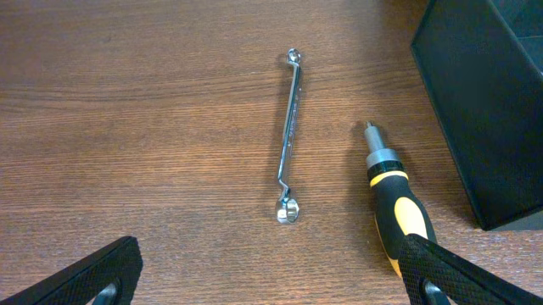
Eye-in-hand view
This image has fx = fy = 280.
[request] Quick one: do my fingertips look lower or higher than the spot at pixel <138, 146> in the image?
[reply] lower
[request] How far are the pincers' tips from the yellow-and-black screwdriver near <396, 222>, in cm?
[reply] 9.7 centimetres
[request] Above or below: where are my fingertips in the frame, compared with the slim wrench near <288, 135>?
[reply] below
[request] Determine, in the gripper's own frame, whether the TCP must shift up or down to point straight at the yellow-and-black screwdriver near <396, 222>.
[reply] down
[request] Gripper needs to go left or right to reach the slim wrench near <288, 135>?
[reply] right
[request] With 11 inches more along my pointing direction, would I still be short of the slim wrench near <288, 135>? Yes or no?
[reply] no
